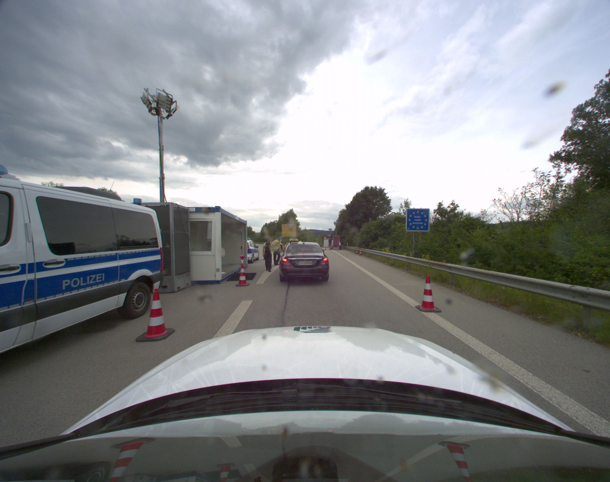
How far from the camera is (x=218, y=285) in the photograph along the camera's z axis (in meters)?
8.00

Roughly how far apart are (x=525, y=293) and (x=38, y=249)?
8871 mm

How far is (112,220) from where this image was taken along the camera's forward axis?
462cm

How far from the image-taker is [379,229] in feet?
85.8

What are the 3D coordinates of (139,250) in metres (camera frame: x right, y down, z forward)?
(-3.46, 0.21, 4.66)

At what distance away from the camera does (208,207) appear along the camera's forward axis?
827 centimetres

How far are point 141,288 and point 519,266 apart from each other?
989 centimetres

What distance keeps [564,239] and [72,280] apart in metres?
12.3

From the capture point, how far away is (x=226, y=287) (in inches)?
305

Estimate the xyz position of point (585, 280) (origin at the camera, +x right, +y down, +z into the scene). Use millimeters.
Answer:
(6659, 983, 5501)

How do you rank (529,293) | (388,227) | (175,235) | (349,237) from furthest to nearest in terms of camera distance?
1. (349,237)
2. (388,227)
3. (175,235)
4. (529,293)

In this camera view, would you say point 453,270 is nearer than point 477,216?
Yes

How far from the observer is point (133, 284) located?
443cm

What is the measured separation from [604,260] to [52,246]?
37.4ft

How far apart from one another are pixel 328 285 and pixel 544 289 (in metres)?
5.15

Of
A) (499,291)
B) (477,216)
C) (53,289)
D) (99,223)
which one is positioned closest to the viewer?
(53,289)

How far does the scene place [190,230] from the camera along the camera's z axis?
8.37m

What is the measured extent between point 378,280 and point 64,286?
8.12 meters

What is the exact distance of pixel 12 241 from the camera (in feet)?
8.76

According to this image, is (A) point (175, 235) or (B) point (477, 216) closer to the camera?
(A) point (175, 235)

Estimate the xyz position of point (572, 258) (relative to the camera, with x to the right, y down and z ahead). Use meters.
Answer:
(6.72, 0.46, 5.82)

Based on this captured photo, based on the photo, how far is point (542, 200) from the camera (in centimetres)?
1050

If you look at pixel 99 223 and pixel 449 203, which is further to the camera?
pixel 449 203
